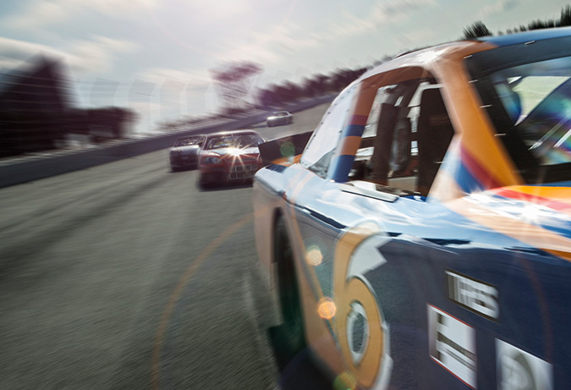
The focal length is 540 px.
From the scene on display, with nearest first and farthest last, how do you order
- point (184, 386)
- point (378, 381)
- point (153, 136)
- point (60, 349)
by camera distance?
point (378, 381) → point (184, 386) → point (60, 349) → point (153, 136)

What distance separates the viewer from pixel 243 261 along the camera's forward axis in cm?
534

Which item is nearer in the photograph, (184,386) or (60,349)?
(184,386)

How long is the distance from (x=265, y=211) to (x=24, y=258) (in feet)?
13.4

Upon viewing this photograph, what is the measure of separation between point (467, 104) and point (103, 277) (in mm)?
4400

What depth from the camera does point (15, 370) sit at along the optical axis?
10.6ft

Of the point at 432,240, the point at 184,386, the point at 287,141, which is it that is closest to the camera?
the point at 432,240

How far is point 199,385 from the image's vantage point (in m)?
2.77

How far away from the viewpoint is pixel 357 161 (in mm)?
2422

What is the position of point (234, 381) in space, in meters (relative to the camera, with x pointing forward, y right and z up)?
(2.77, -0.26, -0.97)

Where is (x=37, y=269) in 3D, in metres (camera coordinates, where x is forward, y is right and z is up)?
(5.80, -2.64, -0.80)

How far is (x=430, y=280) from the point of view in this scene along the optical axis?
4.44 ft

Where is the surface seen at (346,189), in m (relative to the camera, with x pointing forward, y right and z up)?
(2.24, 0.26, 0.02)

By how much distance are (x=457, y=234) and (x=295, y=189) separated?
5.47ft

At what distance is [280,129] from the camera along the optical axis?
38.0 meters

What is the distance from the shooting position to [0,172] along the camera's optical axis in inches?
650

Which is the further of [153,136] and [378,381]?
[153,136]

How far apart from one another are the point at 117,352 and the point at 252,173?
30.2 ft

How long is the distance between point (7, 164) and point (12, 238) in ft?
34.4

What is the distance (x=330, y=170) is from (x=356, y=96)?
1.19ft

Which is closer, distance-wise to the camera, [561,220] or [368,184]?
[561,220]

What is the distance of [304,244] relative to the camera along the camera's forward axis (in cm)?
257

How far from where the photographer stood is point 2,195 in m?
14.0
